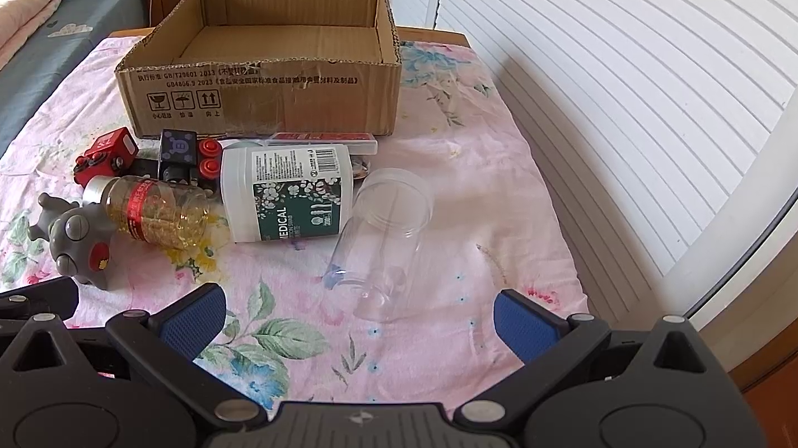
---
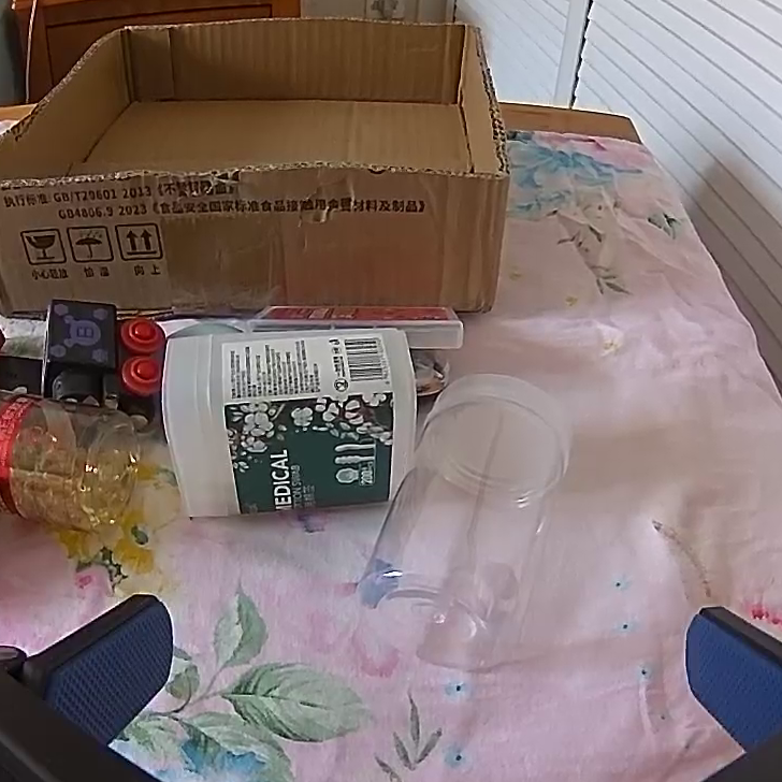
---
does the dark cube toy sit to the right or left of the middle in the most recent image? left
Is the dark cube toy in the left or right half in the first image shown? left
